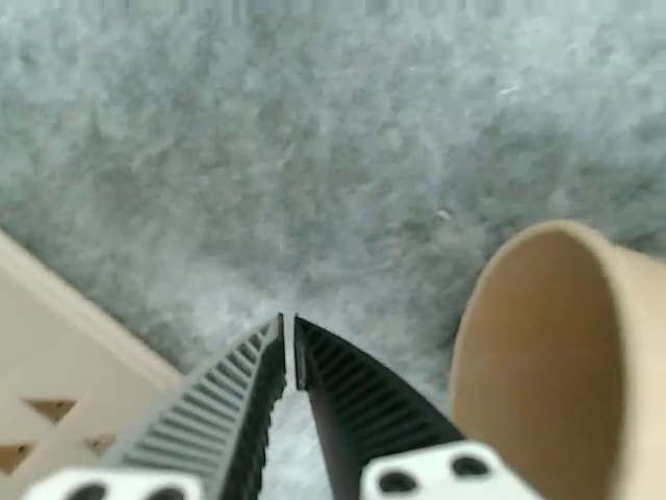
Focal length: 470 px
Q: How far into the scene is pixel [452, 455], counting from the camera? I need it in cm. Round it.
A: 7 cm
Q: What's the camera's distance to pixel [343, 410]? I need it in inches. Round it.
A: 4 in
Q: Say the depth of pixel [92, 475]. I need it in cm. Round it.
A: 7 cm
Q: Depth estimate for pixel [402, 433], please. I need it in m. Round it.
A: 0.08 m
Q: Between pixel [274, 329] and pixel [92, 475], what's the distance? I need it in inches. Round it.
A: 2 in
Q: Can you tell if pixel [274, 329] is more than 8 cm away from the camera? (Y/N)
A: Y
